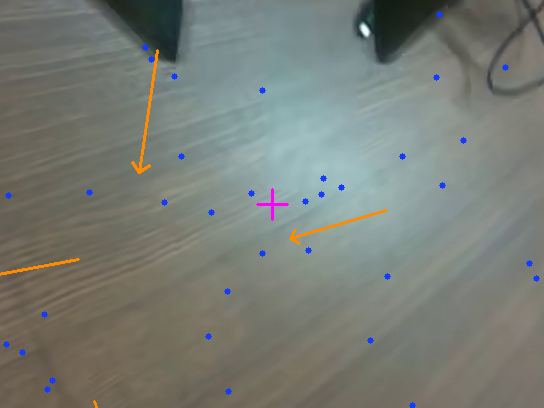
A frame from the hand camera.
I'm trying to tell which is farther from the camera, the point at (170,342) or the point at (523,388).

The point at (523,388).

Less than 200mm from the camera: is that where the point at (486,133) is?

No.

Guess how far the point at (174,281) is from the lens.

Approximately 233mm.

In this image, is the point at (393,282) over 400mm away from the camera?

No.

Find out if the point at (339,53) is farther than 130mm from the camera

Yes.

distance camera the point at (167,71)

Approximately 240mm.

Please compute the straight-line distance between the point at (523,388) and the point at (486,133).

Approximately 215mm.

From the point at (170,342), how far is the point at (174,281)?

Approximately 30mm.

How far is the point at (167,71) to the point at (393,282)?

Approximately 197mm.

